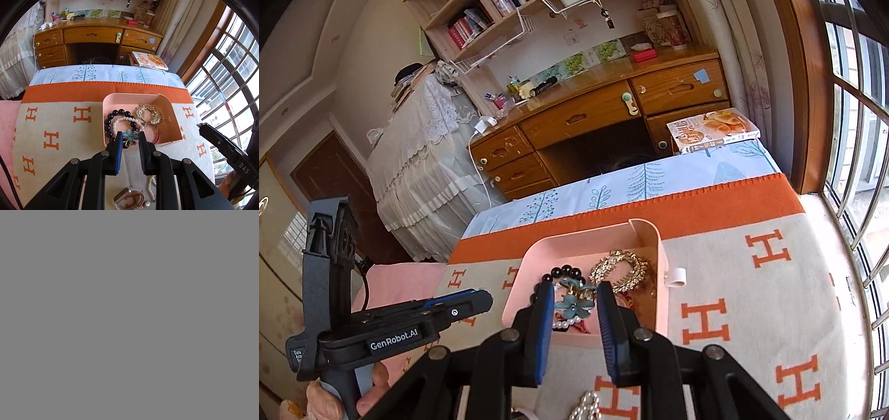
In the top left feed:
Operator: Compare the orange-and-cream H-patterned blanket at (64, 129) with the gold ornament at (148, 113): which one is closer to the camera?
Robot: the orange-and-cream H-patterned blanket
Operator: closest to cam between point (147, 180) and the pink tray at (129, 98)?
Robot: point (147, 180)
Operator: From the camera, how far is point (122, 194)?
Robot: approx. 14.3 cm
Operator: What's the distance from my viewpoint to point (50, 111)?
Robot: approx. 20.8 cm
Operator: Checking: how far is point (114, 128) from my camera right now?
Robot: approx. 22.4 cm
